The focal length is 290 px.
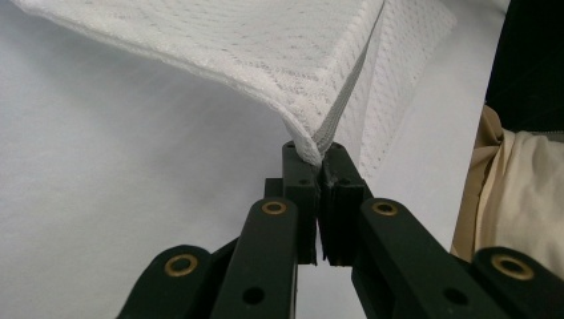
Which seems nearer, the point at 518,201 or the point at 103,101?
the point at 103,101

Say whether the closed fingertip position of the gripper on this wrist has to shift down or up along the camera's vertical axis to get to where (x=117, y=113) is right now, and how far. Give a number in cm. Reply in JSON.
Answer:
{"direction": "up", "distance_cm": 2.5}

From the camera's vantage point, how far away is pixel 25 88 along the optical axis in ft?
0.339

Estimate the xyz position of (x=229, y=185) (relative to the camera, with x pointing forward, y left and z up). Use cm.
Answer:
(12.5, 2.2, -1.2)

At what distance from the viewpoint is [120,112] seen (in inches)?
4.53

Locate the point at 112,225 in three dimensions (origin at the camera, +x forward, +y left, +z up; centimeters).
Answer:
(10.2, 6.0, -2.4)

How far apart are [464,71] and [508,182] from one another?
102 mm

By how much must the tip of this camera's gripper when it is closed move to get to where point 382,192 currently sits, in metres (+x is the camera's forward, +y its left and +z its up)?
(0.050, -0.047, -0.012)

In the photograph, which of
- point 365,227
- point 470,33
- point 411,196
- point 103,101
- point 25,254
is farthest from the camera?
point 470,33

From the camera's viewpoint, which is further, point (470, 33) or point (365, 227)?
point (470, 33)

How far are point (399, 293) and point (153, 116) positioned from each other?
11.0 centimetres

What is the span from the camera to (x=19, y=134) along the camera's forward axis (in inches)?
3.87

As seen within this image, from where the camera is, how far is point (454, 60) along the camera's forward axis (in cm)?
24.8

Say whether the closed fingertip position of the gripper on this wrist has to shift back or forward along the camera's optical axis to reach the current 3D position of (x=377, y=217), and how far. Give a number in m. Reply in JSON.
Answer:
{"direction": "back", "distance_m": 0.045}

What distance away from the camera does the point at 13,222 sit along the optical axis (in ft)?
0.298

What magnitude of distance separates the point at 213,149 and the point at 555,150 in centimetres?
27.5

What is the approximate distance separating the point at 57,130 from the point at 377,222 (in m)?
0.112

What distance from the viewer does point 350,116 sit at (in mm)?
165

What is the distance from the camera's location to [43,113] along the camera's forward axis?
0.103 meters

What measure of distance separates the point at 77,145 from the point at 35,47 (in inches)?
1.65

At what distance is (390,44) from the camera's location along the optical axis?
0.205m

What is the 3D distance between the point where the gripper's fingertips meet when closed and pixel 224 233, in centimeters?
4.2

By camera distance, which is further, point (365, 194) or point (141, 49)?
point (141, 49)

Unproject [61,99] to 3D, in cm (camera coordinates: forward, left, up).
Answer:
(10.7, 8.2, 2.3)

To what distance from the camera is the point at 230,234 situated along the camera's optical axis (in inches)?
4.70

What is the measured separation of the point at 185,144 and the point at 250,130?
0.102 feet

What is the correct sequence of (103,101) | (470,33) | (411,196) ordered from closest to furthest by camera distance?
(103,101) < (411,196) < (470,33)
